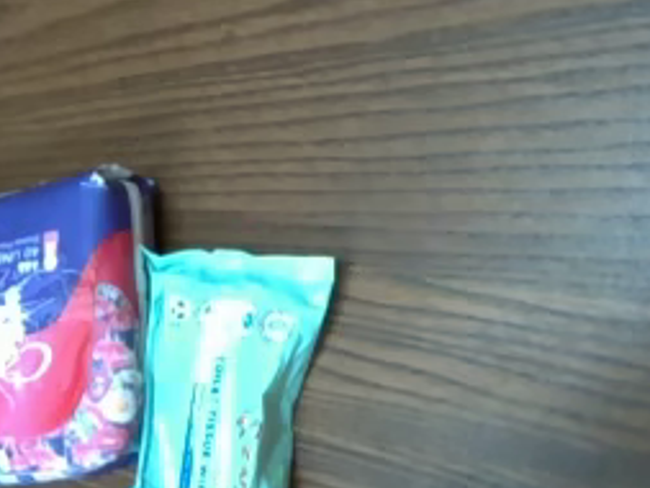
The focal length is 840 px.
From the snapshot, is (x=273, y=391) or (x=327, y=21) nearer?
(x=273, y=391)

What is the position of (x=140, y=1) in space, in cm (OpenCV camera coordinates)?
(-9.2, -12.0, 40.2)

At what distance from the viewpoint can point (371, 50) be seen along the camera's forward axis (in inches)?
13.95

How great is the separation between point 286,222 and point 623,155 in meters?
0.140

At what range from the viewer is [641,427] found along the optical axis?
30.8 centimetres

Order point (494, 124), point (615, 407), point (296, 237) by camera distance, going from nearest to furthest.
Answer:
point (615, 407) → point (494, 124) → point (296, 237)

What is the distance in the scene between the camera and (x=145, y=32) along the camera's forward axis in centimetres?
39.9

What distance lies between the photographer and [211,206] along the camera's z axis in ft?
1.244

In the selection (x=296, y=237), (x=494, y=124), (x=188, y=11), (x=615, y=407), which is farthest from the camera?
(x=188, y=11)

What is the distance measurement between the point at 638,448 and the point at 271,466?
139 millimetres

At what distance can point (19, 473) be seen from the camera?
1.119ft

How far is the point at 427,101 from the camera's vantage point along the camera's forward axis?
344 mm

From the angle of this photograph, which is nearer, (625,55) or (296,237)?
(625,55)

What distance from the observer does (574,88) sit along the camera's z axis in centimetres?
32.2

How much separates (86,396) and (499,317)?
0.165 metres

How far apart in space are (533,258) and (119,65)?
0.219m

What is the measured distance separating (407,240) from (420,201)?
0.054ft

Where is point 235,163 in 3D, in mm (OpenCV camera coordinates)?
(-41, -37, 376)

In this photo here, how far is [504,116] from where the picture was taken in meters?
0.331

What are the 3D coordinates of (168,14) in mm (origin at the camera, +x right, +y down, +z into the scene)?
(-76, -112, 395)

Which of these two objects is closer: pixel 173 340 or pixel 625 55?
pixel 625 55

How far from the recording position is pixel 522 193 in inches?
12.89

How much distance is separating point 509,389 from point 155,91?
0.691 ft
